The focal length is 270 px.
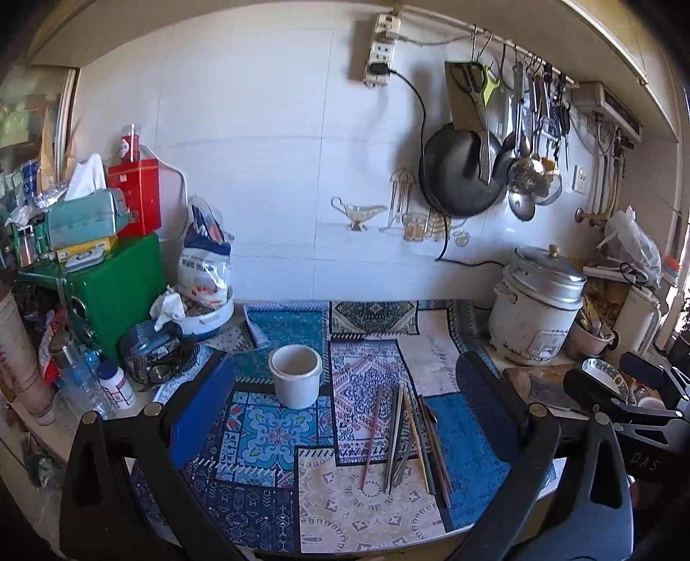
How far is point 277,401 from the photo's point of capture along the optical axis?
450mm

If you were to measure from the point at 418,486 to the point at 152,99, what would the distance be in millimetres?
1006

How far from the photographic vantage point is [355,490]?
30.1cm

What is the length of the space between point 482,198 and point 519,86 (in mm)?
315

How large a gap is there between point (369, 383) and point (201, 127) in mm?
699

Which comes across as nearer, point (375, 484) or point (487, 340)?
point (375, 484)

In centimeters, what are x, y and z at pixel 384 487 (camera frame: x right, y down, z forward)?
(5.8, 31.8, 30.7)

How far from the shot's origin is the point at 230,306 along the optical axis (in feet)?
1.90

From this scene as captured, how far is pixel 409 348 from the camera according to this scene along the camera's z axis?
2.067ft

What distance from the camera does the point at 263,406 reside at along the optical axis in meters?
0.43

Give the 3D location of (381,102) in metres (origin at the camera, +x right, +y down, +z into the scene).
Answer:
(0.080, -0.396, 0.499)

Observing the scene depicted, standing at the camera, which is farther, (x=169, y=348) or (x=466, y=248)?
(x=466, y=248)

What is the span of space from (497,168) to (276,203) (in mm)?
523

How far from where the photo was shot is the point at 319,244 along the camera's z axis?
0.64 m

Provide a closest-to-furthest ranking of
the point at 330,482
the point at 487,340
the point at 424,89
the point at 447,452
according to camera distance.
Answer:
the point at 330,482, the point at 447,452, the point at 424,89, the point at 487,340

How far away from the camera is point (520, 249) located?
585 mm

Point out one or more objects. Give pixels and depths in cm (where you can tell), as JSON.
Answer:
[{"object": "white cup", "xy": [296, 375]}, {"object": "utensils", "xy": [413, 430], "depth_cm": 39.4}, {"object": "patterned mat", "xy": [267, 432], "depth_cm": 38.2}]

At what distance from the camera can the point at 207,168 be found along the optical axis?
533mm
